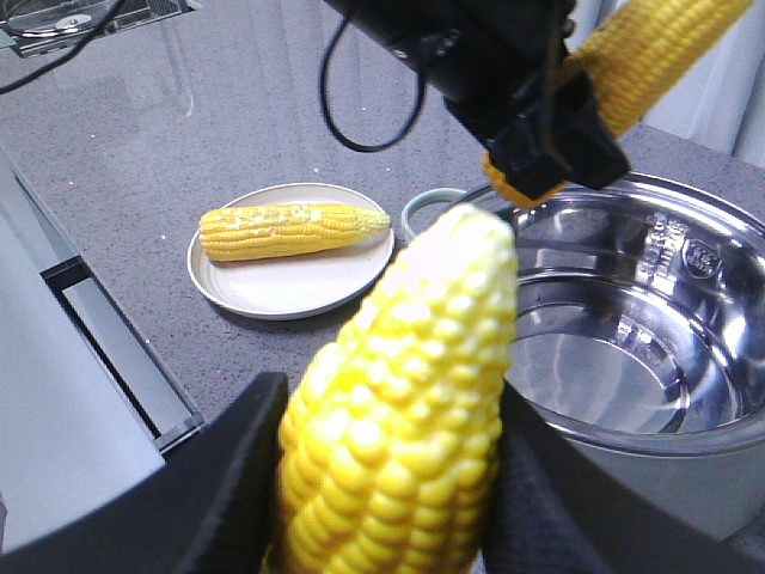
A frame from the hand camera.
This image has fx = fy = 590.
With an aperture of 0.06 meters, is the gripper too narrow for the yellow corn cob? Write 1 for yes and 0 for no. 0
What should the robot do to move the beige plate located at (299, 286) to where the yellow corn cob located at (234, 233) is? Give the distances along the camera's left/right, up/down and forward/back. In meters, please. Left 0.060 meters, up 0.049 meters and forward 0.003 meters
